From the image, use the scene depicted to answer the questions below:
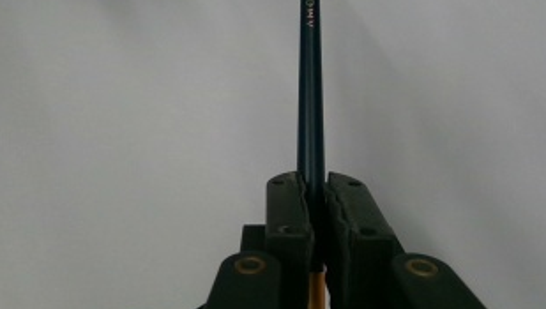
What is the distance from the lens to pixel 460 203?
147 millimetres

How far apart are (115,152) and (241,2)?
0.301 ft

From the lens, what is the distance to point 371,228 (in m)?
0.07

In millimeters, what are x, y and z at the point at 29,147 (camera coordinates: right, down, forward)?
(-112, -3, 175)

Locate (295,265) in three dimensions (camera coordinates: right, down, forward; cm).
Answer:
(0.4, 2.1, 7.1)

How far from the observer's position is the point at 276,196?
0.09 m

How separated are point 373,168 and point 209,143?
70mm

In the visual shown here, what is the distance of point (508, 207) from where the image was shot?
5.69 inches

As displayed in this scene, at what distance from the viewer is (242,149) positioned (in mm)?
163

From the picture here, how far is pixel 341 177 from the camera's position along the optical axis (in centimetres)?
9.5

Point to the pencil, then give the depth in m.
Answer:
[310, 96], 0.094 m

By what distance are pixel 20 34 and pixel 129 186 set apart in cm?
10.5

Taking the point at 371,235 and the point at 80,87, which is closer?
the point at 371,235

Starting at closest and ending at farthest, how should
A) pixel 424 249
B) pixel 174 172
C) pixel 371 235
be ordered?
pixel 371 235, pixel 424 249, pixel 174 172

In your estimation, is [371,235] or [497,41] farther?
[497,41]

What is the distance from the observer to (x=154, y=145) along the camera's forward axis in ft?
0.55

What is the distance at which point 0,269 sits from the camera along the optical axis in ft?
0.52

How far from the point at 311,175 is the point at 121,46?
0.456 ft
